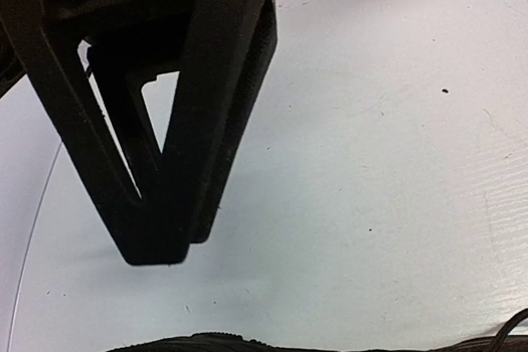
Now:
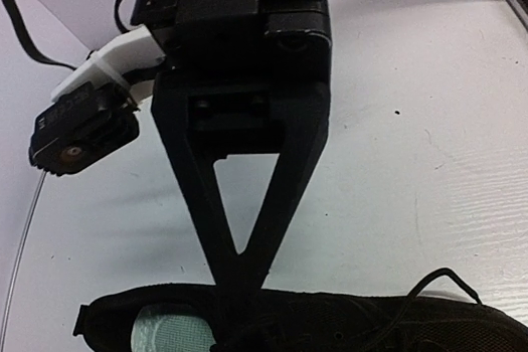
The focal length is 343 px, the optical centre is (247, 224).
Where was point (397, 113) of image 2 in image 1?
[445, 91]
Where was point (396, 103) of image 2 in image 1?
[442, 79]
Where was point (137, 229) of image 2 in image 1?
hidden
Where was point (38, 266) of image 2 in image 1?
[36, 302]
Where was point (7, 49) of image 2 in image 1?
out of view
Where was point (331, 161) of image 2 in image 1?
[369, 158]
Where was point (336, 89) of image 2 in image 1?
[364, 70]
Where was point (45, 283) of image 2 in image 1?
[43, 322]
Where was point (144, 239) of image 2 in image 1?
[143, 272]
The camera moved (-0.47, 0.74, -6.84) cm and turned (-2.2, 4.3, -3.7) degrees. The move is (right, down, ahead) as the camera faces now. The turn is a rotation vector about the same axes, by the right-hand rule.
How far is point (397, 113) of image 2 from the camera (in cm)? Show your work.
Same point in image 1: (445, 91)
Lens distortion: too large to triangulate
Depth ~ 27.4 cm
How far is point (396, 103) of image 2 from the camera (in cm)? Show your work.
Same point in image 1: (442, 79)
Lens distortion: too large to triangulate
Depth ~ 27.6 cm
